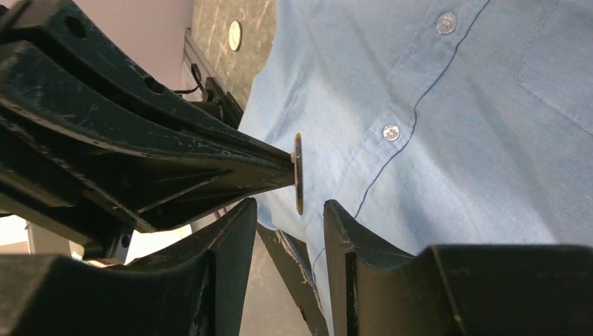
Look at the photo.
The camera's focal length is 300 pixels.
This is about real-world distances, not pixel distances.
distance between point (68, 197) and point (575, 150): 21.2 cm
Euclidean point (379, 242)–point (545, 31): 13.6 cm
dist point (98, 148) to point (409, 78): 18.1 cm
